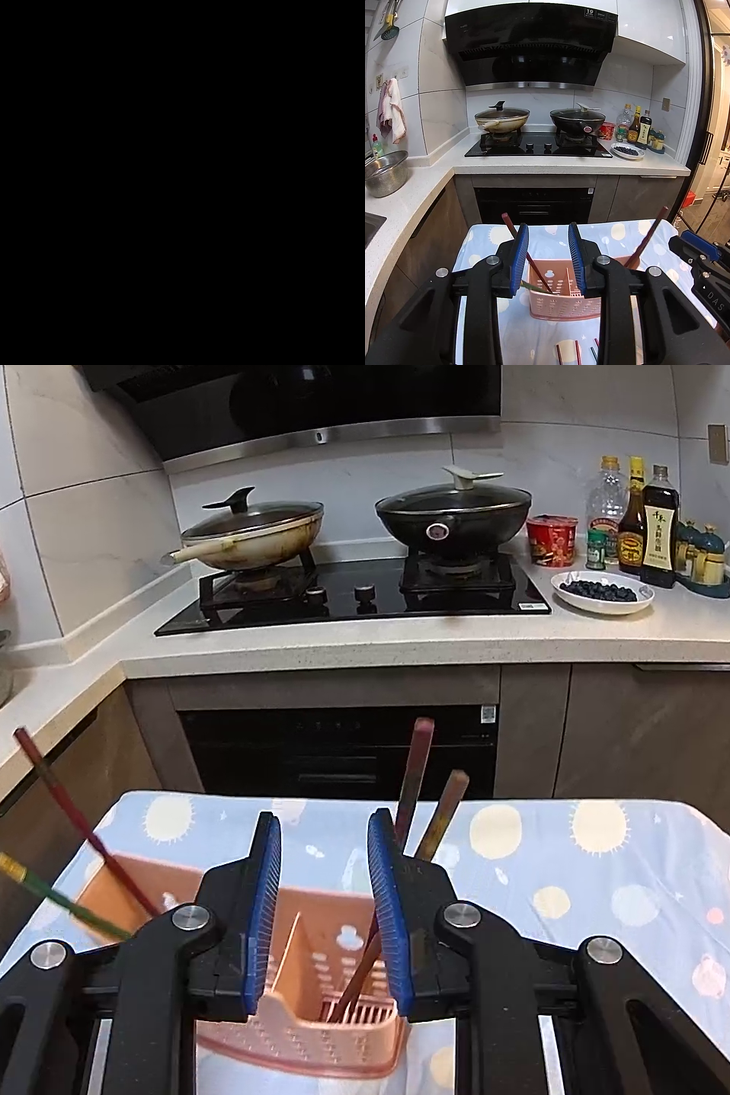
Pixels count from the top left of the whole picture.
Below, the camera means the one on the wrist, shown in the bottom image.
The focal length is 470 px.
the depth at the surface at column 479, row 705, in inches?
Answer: 30.6 in
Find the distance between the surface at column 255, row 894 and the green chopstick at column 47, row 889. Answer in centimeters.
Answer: 20.0 cm
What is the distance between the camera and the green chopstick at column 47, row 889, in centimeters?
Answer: 20.7 cm
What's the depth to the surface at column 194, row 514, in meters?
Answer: 1.202 m
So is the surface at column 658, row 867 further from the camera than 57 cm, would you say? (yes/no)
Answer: no
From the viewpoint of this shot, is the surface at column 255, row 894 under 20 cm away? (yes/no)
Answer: yes
